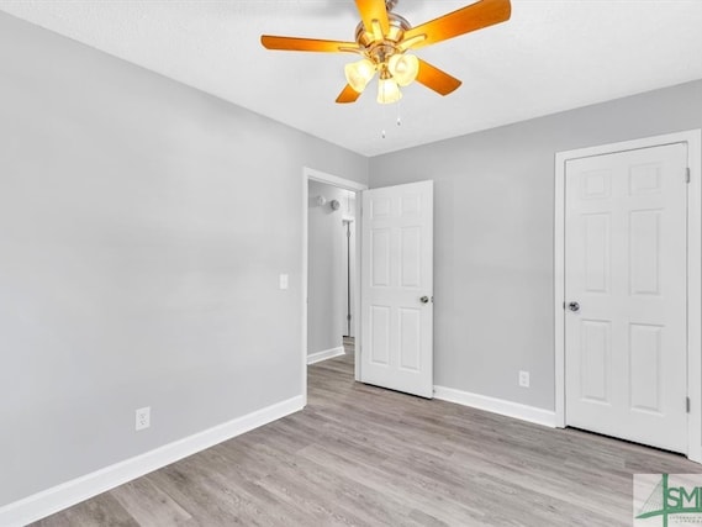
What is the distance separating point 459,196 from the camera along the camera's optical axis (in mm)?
3333

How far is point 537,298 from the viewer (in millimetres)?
2894

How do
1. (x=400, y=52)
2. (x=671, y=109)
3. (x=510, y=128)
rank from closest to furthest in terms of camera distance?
(x=400, y=52), (x=671, y=109), (x=510, y=128)

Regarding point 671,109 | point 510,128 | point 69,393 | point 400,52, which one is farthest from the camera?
point 510,128

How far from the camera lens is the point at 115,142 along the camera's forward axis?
2.17 m

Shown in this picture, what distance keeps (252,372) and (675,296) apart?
3.01 metres

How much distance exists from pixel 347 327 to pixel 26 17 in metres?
5.19

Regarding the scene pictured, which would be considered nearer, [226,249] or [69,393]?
[69,393]

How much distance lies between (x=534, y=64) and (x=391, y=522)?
2629 millimetres

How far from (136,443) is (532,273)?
3.00m

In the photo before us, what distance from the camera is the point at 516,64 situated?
215 centimetres

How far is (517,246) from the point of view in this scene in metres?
3.00

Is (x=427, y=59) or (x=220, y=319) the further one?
(x=220, y=319)

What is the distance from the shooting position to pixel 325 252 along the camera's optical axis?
5.00m

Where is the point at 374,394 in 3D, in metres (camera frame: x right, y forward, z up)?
(0.24, 3.56, -1.27)

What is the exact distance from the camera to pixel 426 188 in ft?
11.2

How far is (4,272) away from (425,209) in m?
2.91

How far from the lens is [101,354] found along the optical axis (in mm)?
2102

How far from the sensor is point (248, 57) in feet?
7.07

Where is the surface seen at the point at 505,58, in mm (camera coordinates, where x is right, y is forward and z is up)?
(898, 2088, 1187)

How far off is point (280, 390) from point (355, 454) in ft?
3.05

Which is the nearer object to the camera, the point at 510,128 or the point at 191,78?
the point at 191,78

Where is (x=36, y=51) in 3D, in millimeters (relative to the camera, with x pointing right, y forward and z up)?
(-1577, 1910, 1068)
